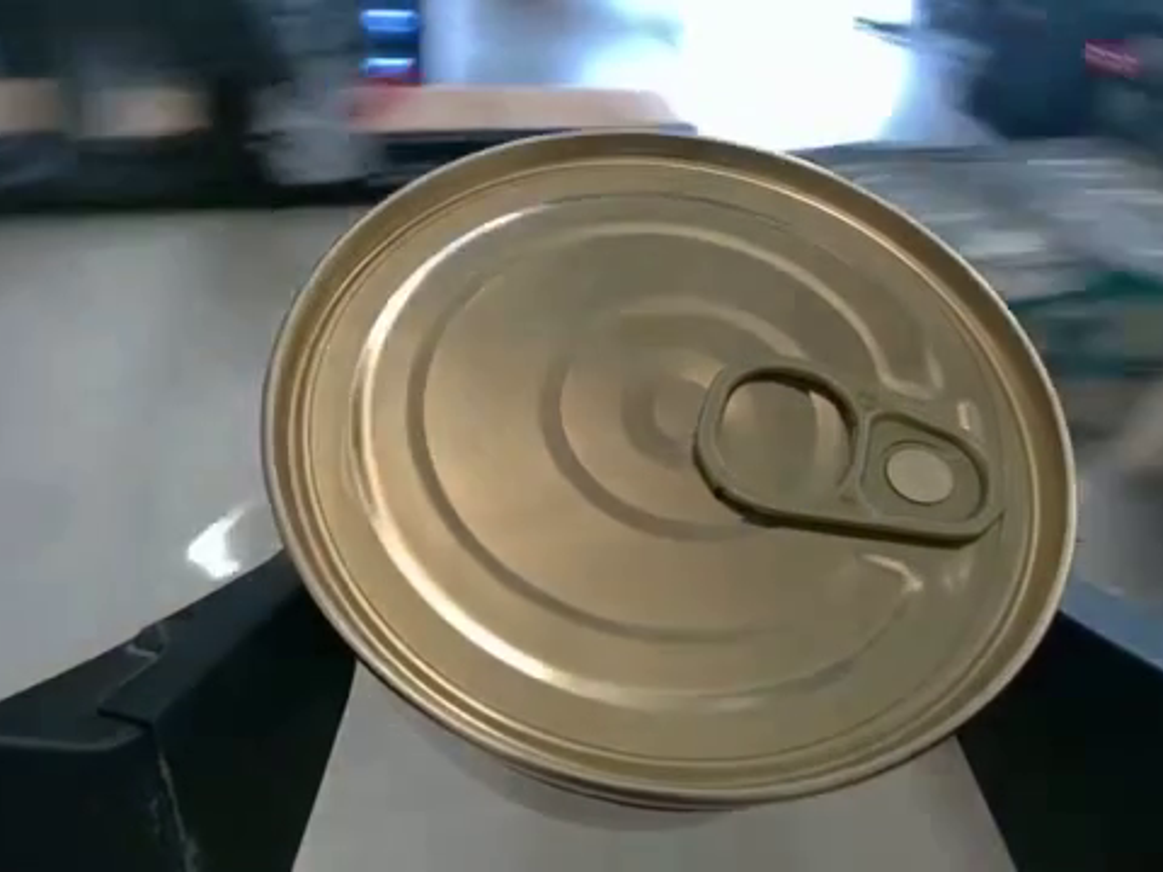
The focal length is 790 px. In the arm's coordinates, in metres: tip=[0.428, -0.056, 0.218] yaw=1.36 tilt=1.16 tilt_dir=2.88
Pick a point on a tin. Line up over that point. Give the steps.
Tin: pixel (669, 449)
Where the gripper would land: (656, 571)
Offset right in the picture ≈ -0.004 m
Offset up in the picture ≈ -0.004 m
Picture right, in the arm's axes = (cos(yaw), sin(yaw)) = (cos(1.36), sin(1.36)) = (0.209, 0.978)
Picture up, in the arm's axes = (-sin(yaw), cos(yaw)) = (-0.978, 0.209)
Move = offset right · picture right + offset up · picture up = -0.004 · (0.209, 0.978) + (-0.004) · (-0.978, 0.209) = (0.003, -0.005) m
Goal = tip + move = (0.428, -0.056) + (0.003, -0.005) = (0.431, -0.061) m
Distance to move = √(0.003² + (-0.005)²) = 0.006 m
Lined up before the move (within 0.02 m)? 0.006 < 0.02, so yes
